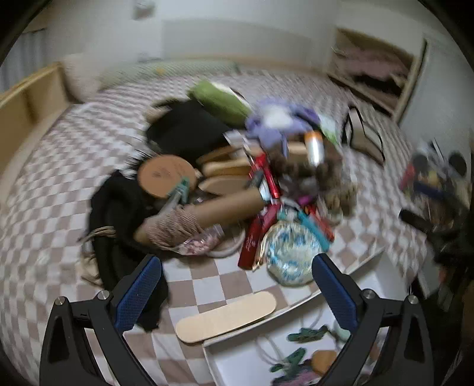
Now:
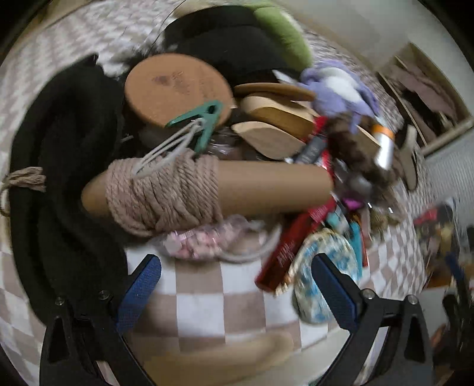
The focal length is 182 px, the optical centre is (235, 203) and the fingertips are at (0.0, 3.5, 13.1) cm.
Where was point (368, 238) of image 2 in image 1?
[326, 217]
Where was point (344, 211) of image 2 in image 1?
[296, 206]
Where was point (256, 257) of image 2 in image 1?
[235, 250]
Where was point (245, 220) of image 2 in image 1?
[215, 229]
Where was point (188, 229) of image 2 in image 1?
[187, 239]
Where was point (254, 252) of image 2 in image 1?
[230, 247]
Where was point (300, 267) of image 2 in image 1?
[265, 250]
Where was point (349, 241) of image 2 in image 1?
[300, 224]
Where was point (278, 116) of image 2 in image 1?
[222, 171]
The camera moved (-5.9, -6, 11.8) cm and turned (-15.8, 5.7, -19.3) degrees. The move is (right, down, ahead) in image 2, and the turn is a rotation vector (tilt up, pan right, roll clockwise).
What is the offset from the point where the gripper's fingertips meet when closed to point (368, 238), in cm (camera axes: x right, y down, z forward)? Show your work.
In image 1: (326, 217)
Lens distortion: too large to triangulate
Depth ≈ 21.4 cm
Right of the camera ≈ 19.8 cm
Down from the camera ≈ 5.2 cm
From the fingertips = (right, down, depth) - fingertips = (19.8, 5.2, 21.4) - (0.0, 3.5, 13.1) = (19.8, 1.7, 8.3) cm
Between the fingers? no
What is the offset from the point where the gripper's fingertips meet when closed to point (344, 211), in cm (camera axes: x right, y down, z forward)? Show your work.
In image 1: (296, 206)
Lens distortion: too large to triangulate
Depth ≈ 20.4 cm
Right of the camera ≈ 14.0 cm
Down from the camera ≈ 1.0 cm
From the fingertips = (right, down, depth) - fingertips = (14.0, 1.0, 20.4) - (0.0, 3.5, 13.1) = (14.0, -2.5, 7.3) cm
Between the fingers? no
